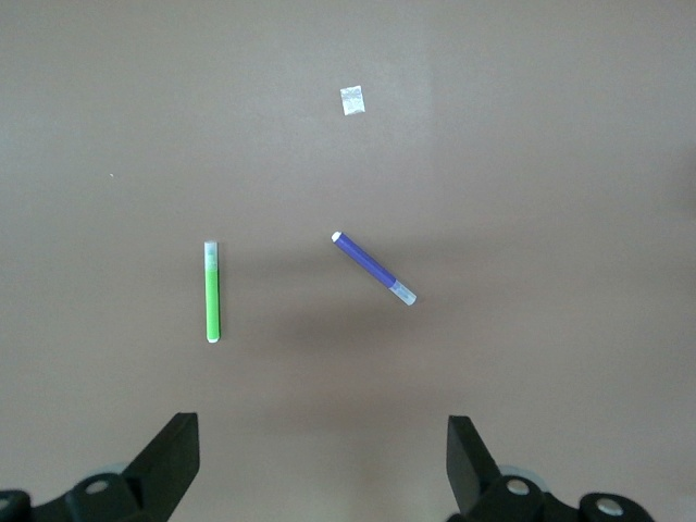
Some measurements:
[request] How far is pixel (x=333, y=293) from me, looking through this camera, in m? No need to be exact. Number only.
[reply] 0.54
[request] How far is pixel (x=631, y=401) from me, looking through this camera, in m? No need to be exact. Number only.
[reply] 0.58
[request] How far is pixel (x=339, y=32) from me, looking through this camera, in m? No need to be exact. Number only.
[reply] 0.47
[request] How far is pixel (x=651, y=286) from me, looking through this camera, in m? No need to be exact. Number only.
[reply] 0.54
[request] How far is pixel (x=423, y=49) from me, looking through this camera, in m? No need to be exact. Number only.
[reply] 0.47
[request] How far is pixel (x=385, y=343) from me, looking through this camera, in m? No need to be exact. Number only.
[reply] 0.56
